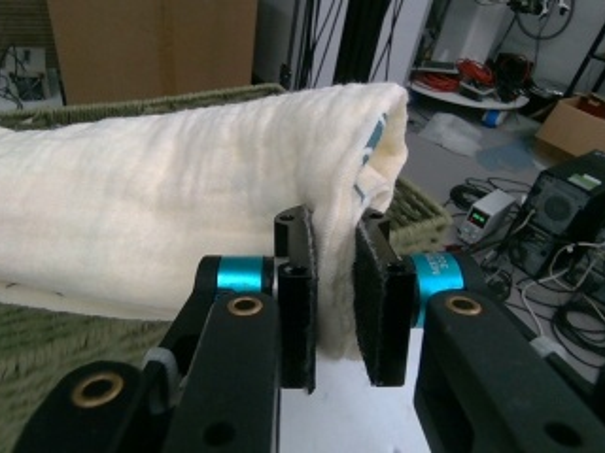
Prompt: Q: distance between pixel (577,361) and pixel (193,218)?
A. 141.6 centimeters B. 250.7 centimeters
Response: A.

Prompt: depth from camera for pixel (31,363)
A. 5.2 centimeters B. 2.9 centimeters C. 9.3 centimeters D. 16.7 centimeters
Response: D.

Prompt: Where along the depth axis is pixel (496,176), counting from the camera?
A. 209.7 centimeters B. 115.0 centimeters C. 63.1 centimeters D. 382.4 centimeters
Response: A.

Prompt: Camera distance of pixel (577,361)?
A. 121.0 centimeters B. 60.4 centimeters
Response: A.

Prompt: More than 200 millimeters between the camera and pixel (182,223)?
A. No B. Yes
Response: A.

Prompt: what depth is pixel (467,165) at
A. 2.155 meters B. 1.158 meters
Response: A.

